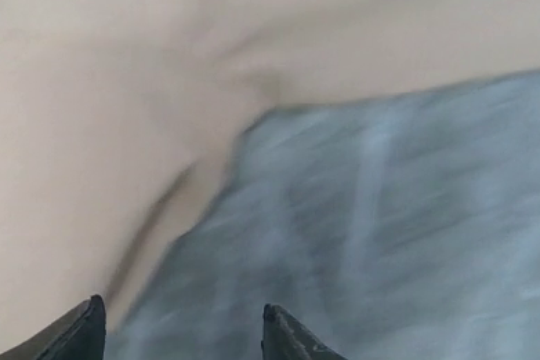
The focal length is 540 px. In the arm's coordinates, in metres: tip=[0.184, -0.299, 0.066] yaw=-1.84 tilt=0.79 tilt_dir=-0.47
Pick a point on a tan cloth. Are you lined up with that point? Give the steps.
Tan cloth: at (10, 101)
Spot straight below the gripper: (160, 281)
Gap right in the image ≈ -0.052 m
Gap up in the image ≈ 0.064 m
Image right, in the arm's axes = (cos(yaw), sin(yaw)) = (cos(-1.84), sin(-1.84)) = (-0.266, -0.964)
Image up, in the arm's axes = (-sin(yaw), cos(yaw)) = (0.964, -0.266)
Move = gap right × image right + gap up × image up = -0.052 × (-0.266, -0.964) + 0.064 × (0.964, -0.266) = (0.076, 0.033) m
Goal = tip + move = (0.184, -0.299) + (0.076, 0.033) = (0.260, -0.266) m
Length of the move = √(0.076² + 0.033²) = 0.083 m
Lined up (within 0.02 m)? 0.083 ≥ 0.02, so no
